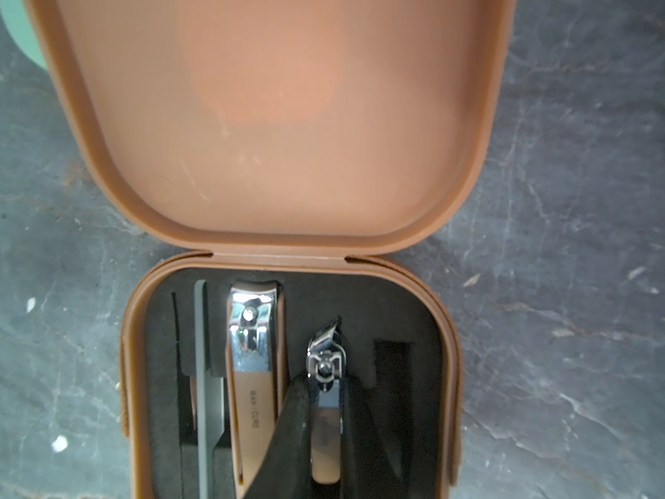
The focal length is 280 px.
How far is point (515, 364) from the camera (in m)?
0.10
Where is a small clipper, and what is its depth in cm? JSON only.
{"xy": [252, 298], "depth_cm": 9.0}
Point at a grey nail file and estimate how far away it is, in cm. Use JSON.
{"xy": [208, 385], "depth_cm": 9.6}
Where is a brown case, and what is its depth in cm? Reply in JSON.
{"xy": [283, 136], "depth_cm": 7.5}
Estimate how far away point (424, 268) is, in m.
0.10
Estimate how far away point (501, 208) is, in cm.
9.4
